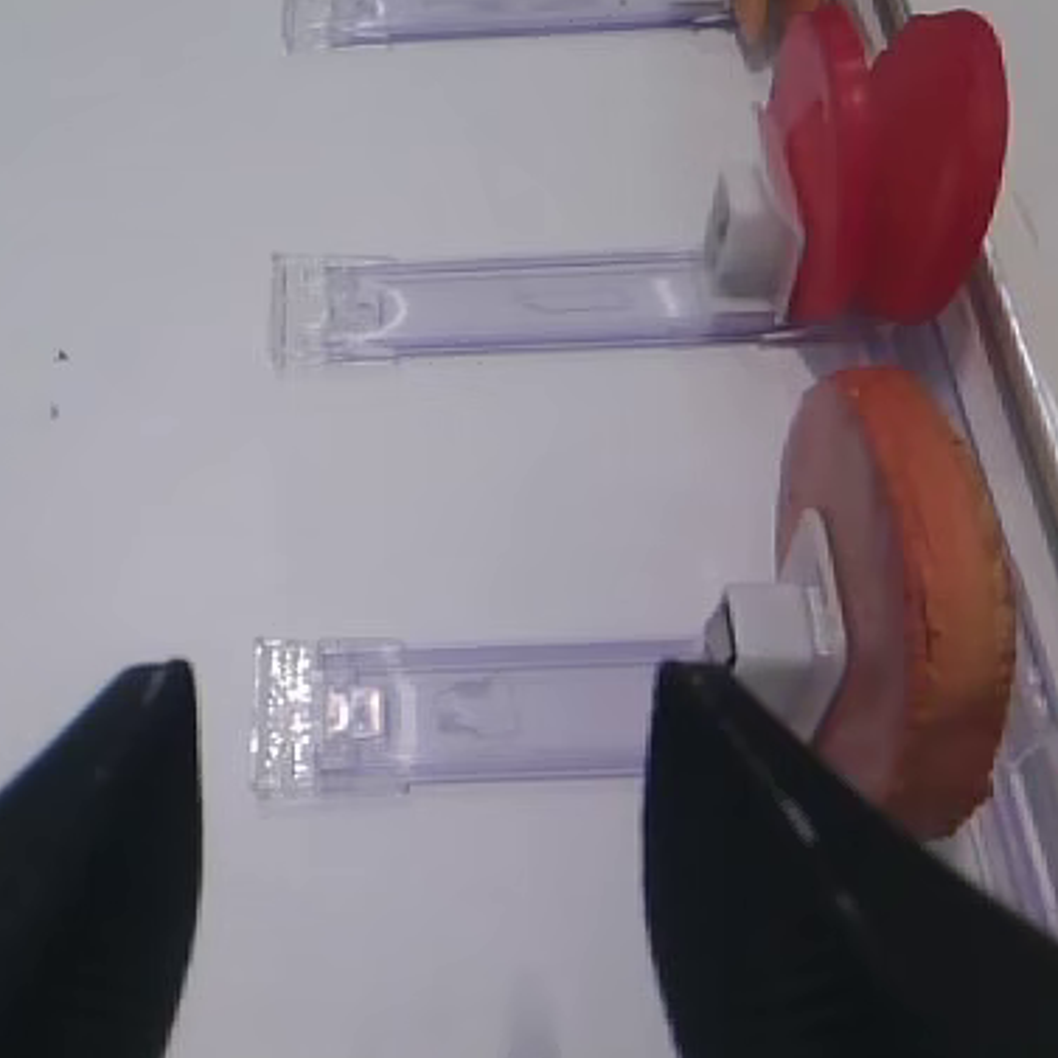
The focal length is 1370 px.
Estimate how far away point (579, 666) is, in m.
0.336
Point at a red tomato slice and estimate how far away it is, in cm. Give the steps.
Location: (935, 79)
Opposite edges: (929, 317), (944, 14)
Size in pixels = √((944 - 929)² + (317 - 14)²) = 303 px
Physical size ≈ 7.5 cm
Depth = focal length × physical size / size in pixels = 1370 × 7.5 / 303 = 33.9 cm
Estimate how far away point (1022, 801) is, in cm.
31.2
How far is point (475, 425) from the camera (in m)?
0.380
